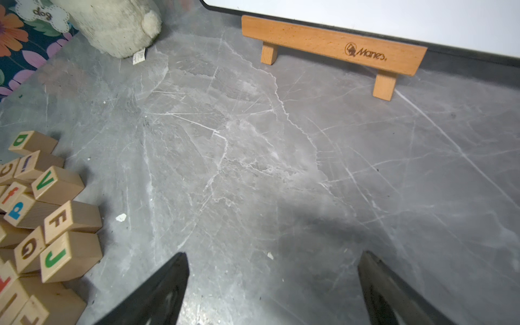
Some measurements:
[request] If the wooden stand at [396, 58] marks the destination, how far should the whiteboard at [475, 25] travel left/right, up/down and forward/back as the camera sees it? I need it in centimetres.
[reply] Left: 4.6 cm, down: 1.4 cm, forward: 1.9 cm
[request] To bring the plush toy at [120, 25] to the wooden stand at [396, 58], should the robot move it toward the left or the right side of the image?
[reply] Right
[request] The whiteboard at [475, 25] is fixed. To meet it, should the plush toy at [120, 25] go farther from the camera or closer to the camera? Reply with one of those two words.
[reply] Closer
